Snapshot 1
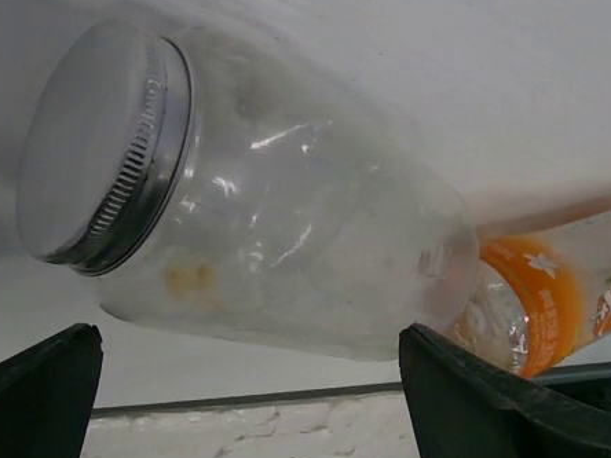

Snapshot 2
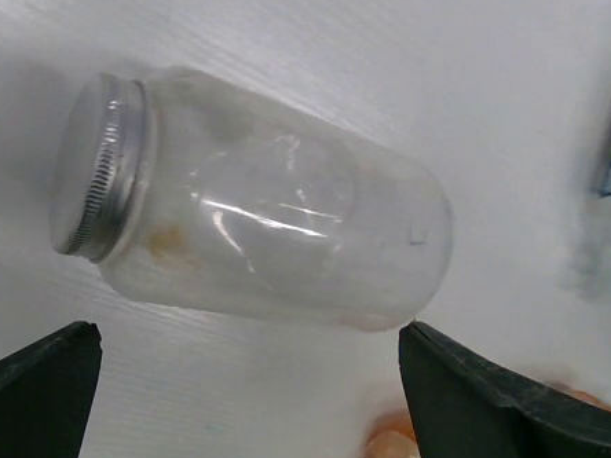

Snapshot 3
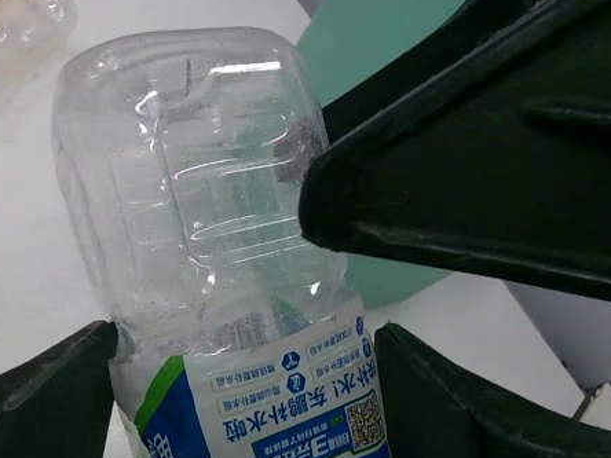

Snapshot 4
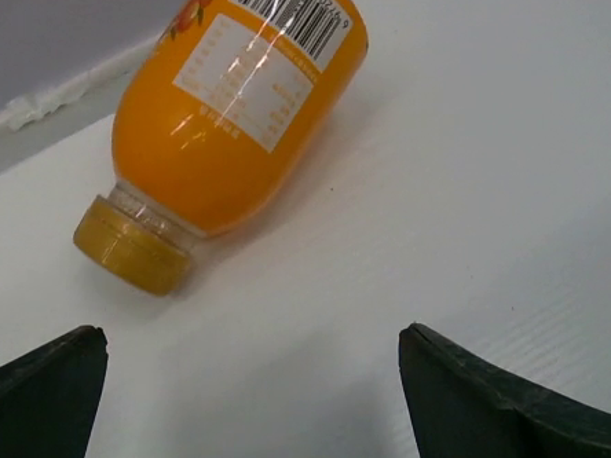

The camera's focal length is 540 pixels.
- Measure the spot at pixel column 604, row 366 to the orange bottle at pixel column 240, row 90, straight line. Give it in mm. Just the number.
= 150
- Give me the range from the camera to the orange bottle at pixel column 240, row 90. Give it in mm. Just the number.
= 165
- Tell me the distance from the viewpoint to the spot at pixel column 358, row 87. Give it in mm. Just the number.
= 242
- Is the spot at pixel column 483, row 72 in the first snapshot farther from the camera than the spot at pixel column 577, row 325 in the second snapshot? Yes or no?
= no
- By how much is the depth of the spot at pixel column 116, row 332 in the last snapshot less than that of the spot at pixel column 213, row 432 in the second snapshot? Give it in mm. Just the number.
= 48
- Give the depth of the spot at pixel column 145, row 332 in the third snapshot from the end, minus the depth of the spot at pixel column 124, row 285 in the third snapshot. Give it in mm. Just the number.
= 84
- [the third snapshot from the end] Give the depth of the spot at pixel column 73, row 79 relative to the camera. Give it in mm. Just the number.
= 178
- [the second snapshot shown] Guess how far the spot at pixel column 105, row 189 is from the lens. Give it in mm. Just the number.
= 138
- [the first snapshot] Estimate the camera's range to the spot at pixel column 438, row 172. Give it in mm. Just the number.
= 231
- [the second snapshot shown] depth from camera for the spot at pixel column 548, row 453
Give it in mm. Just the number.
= 73
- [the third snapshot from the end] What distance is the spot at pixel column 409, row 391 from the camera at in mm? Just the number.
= 143
